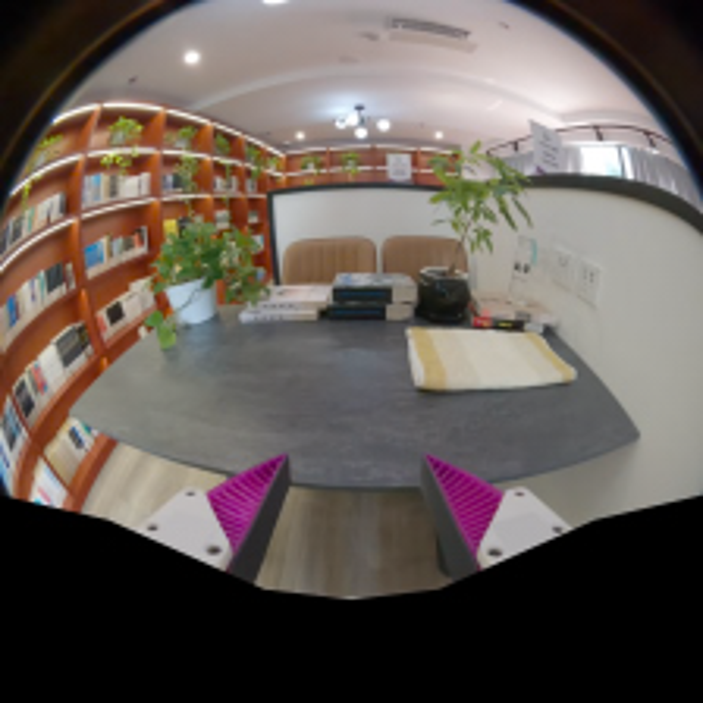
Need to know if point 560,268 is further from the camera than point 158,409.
yes
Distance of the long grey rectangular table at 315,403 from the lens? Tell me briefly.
The long grey rectangular table at 315,403 sits 411 millimetres from the camera.
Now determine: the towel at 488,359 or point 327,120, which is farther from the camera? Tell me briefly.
As for the towel at 488,359 and point 327,120, the farther away is point 327,120.
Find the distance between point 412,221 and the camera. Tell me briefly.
The distance between the lens and point 412,221 is 1528 millimetres.
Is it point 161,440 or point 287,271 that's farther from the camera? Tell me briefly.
Of point 161,440 and point 287,271, the camera is farther from point 287,271.
